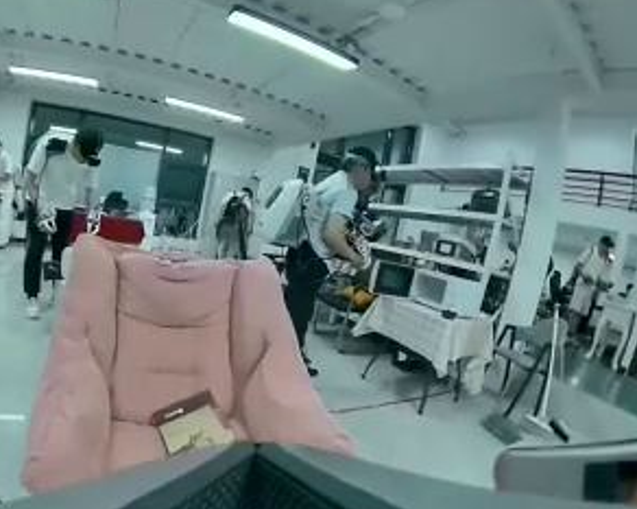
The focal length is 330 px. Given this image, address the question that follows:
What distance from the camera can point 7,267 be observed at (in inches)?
107.43

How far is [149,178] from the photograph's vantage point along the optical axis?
438.2cm

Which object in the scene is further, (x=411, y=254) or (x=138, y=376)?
(x=411, y=254)

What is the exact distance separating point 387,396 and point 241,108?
169.88 inches

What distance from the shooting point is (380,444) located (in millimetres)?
1575

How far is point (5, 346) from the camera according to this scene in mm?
1360

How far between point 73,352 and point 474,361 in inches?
98.06

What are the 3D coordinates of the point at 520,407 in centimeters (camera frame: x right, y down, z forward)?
(163.1, 114.6, 233.0)

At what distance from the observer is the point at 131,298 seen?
0.804 meters

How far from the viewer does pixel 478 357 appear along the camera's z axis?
227.7 cm

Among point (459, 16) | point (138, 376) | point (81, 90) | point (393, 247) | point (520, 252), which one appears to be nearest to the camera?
point (138, 376)

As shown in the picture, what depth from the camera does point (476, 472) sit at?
1.480 m

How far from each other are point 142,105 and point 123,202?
1496 millimetres

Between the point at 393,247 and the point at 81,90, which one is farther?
the point at 81,90

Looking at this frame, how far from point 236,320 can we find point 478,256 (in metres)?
2.605

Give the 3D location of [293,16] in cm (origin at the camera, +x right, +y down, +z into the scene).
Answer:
(-14.3, -216.2, 268.6)

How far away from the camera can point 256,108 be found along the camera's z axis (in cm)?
466.6

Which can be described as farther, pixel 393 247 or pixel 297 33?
pixel 393 247

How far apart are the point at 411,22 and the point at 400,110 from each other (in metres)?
1.778

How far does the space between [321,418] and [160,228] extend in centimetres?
459.3

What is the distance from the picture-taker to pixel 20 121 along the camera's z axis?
351.3 centimetres

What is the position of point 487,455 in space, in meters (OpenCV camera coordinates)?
(1.022, 1.116, 1.665)

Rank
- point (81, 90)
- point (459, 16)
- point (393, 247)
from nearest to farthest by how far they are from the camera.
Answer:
point (459, 16) < point (393, 247) < point (81, 90)
